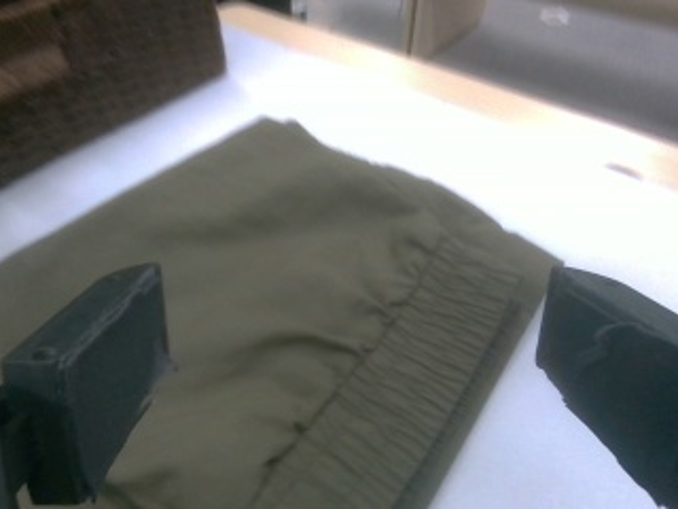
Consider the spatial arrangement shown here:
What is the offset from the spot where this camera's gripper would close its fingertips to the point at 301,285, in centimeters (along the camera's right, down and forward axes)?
(-2.3, 1.1, 15.0)

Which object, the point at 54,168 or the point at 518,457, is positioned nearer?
the point at 518,457

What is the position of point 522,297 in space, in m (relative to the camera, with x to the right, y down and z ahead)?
(0.098, 0.023, 0.254)

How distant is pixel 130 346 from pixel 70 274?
244 mm

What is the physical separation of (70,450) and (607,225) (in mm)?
350

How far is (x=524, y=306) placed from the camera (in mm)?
253

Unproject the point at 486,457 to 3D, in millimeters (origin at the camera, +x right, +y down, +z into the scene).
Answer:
(70, 97, 225)

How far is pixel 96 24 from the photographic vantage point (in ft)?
1.13

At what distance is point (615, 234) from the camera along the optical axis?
32.4 cm

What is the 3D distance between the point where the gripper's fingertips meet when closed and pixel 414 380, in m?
0.13

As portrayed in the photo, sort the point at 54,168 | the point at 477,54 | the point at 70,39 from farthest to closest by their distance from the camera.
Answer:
the point at 477,54 → the point at 54,168 → the point at 70,39

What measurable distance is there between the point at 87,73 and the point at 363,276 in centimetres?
28.4

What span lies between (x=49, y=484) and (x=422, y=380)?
18.2 cm

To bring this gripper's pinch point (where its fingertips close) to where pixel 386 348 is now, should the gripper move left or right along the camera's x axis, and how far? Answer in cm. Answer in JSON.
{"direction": "right", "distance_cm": 2.3}

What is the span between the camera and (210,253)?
295 mm

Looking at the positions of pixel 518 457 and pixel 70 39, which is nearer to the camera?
pixel 518 457

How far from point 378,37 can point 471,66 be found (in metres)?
0.46

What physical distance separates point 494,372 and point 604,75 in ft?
6.57

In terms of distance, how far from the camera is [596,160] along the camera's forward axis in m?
0.41

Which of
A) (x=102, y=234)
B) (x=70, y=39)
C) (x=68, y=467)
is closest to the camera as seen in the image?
(x=68, y=467)

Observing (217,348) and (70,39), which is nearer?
(217,348)

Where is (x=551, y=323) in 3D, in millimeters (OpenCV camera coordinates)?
(40, 13, 89)

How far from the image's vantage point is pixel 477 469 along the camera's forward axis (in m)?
0.22

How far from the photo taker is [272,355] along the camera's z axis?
228 millimetres

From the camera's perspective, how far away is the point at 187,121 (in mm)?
413

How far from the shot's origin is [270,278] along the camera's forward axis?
0.27m

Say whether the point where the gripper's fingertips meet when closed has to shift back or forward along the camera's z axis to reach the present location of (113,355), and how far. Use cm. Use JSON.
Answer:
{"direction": "back", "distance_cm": 4.1}
